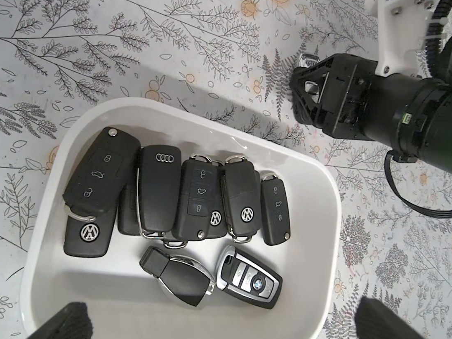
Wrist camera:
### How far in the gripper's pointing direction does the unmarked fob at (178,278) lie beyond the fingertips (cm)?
11.3 cm in the pointing direction.

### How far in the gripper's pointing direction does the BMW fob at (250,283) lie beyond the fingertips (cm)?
13.2 cm in the pointing direction.

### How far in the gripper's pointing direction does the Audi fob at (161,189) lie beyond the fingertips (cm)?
12.4 cm in the pointing direction.

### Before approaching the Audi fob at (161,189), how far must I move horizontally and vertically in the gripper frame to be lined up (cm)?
The sideways and vertical offset from the gripper's axis to the Audi fob at (161,189) is 4.5 cm to the left and 3.5 cm down.

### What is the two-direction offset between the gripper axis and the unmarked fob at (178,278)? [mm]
Move 35 mm to the left and 116 mm down.

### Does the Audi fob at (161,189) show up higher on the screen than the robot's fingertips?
Yes.

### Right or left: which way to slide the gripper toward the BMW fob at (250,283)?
For the BMW fob at (250,283), it's right.

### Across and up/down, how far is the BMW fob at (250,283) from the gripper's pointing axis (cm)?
The in-plane displacement from the gripper axis to the BMW fob at (250,283) amounts to 3.2 cm to the right and 14.5 cm down.

